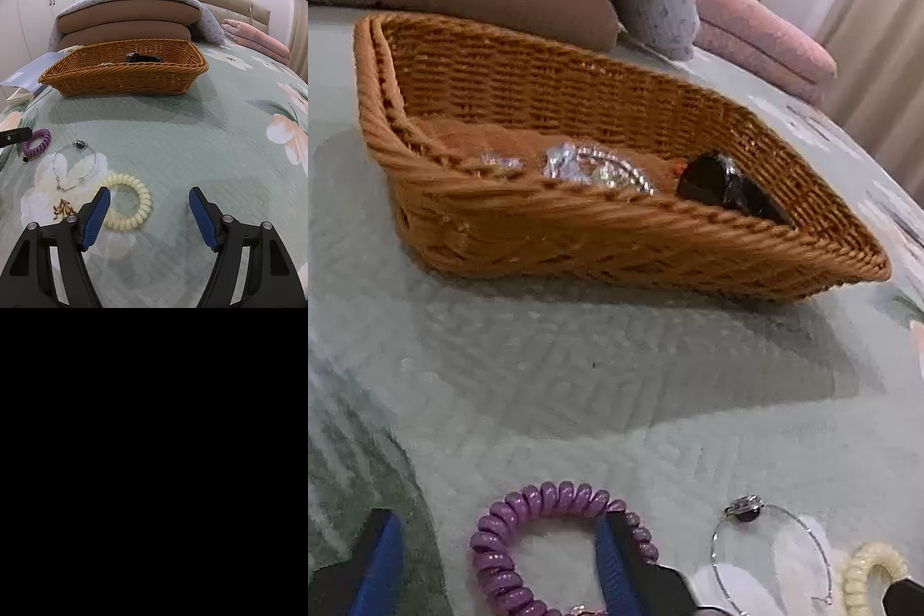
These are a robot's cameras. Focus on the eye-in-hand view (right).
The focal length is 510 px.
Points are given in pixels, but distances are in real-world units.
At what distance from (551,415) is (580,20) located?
22.19 inches

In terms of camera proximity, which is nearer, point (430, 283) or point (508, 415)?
point (508, 415)

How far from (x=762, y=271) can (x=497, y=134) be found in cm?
16.3

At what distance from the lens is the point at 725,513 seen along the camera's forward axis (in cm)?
17.6

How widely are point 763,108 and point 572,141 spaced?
0.729m

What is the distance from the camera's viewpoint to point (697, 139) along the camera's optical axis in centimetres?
38.0

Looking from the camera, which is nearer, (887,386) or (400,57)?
(400,57)

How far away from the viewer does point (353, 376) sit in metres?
0.144

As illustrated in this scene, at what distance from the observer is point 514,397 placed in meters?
0.168

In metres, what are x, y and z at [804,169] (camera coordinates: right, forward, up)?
(0.136, 0.339, 0.100)

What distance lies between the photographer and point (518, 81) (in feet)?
0.953

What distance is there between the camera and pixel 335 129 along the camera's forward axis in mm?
241

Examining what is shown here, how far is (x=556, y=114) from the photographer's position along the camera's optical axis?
0.314 meters

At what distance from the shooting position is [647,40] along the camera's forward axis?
737 mm

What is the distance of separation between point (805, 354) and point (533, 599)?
0.728 feet

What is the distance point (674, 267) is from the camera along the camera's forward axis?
23.0 centimetres

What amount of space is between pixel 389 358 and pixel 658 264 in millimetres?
119

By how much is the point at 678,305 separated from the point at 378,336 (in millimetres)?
144

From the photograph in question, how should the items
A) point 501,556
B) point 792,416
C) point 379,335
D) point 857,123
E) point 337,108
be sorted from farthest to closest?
point 857,123 → point 337,108 → point 792,416 → point 379,335 → point 501,556

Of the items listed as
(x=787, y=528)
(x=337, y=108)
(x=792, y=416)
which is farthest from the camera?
(x=337, y=108)

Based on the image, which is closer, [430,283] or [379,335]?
[379,335]

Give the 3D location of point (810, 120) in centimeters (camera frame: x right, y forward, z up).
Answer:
(51.7, 120.4, 48.6)

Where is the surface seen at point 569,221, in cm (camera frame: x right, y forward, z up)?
(-1.4, 15.6, 2.7)
